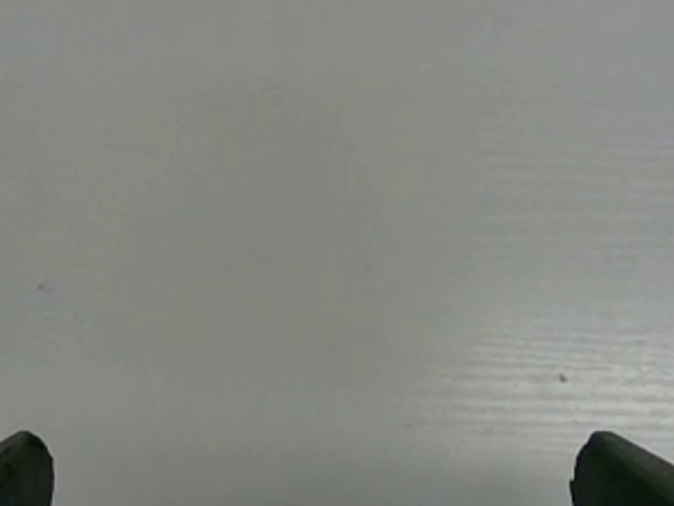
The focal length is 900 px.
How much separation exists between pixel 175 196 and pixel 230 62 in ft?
0.186

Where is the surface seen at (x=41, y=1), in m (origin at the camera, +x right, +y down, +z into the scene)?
(-0.123, -0.104, 0.375)

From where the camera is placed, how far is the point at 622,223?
1.014ft

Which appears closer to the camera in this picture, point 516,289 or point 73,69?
point 516,289

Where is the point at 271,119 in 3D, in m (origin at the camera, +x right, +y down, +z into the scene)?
(-0.025, -0.050, 0.343)

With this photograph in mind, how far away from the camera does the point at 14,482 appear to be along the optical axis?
0.127m

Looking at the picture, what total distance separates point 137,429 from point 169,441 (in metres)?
0.013

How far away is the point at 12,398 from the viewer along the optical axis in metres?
0.337

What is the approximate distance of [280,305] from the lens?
0.325 metres

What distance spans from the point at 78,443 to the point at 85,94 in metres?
0.139

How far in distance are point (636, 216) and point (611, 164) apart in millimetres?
20

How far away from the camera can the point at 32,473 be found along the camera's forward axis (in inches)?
5.36

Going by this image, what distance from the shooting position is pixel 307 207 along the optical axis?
332 millimetres

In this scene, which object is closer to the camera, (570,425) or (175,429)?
(570,425)

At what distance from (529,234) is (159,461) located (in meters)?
0.156

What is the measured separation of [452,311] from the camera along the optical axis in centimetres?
31.3

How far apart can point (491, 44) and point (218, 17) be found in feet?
0.351

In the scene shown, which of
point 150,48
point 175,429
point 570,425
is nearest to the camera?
point 570,425

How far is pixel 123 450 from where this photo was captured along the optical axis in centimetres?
32.4

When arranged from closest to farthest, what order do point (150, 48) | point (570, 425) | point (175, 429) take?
1. point (570, 425)
2. point (175, 429)
3. point (150, 48)

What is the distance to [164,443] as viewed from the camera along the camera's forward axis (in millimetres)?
322

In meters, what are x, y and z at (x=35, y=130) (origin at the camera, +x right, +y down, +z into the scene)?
(-0.122, -0.049, 0.362)

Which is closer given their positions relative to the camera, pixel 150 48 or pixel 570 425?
pixel 570 425
